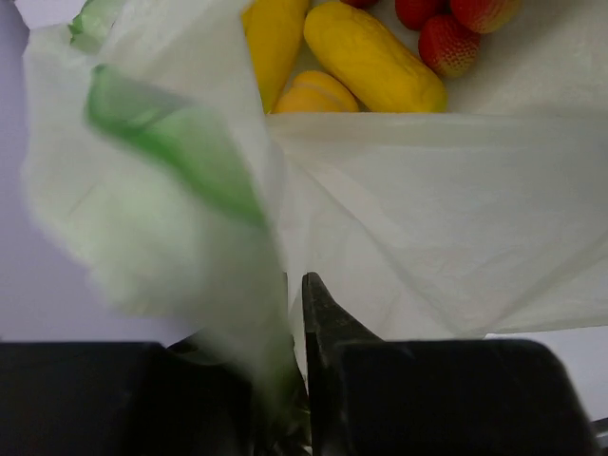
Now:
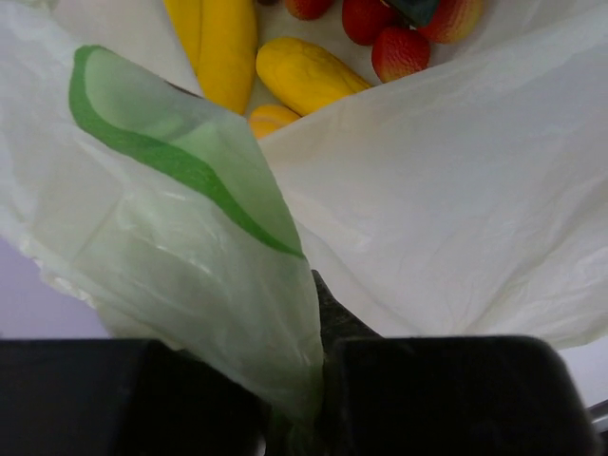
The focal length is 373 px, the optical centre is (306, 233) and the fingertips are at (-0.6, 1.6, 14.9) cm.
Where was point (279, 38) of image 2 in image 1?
[330, 2]
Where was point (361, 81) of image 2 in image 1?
[408, 53]
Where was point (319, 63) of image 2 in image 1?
[367, 31]
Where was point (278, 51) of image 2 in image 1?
[327, 15]
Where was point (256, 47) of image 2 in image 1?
[307, 9]
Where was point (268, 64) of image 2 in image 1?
[316, 27]
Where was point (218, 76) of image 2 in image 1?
[268, 33]
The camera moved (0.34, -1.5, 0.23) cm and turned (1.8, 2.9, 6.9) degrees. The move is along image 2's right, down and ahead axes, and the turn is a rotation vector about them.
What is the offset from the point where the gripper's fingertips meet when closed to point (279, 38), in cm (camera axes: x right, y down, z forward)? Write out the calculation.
In image 1: (330, 2)
Lens distortion: small
With the camera's turn undone = (330, 2) rotated by (-1.8, -2.9, -6.9) degrees = (284, 18)
Parallax in y = 18 - 38 = -20 px
Pixels from centre = 18 - 233 = -215 px
Depth = (focal length * move down - pixels from centre * move ahead) / parallax = (373 * (-1.5) - (-215) * 0.23) / (-20) = (-559.5 - (-49.45)) / (-20) = -510.05 / (-20) = 25.5 cm
Right of the camera ~ -1.9 cm
Down from the camera ~ -13.5 cm
Offset = (right, down, depth) - fingertips = (-1.9, -13.5, 25.5) - (-0.6, 1.6, 14.9) = (-1.3, -15.1, 10.6) cm
Would closing now pinch that exact spot? no
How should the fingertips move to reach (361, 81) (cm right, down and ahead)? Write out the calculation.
In image 1: (408, 53)
Lens distortion: small
With the camera's turn undone = (408, 53) rotated by (-1.8, -2.9, -6.9) degrees = (366, 60)
Parallax in y = 60 - 81 = -21 px
Pixels from centre = 60 - 233 = -173 px
Depth = (focal length * move down - pixels from centre * move ahead) / parallax = (373 * (-1.5) - (-173) * 0.23) / (-21) = (-559.5 - (-39.79)) / (-21) = -519.71 / (-21) = 24.7 cm
Right of the camera = (x - centre x) * depth / focal length = (361 - 306) * 24.7 / 373 = 3.6 cm
Down from the camera = (y - centre y) * depth / focal length = (81 - 233) * 24.7 / 373 = -10.1 cm
Offset = (right, down, depth) - fingertips = (3.6, -10.1, 24.7) - (-0.6, 1.6, 14.9) = (4.2, -11.7, 9.8) cm
Would closing now pinch that exact spot? no
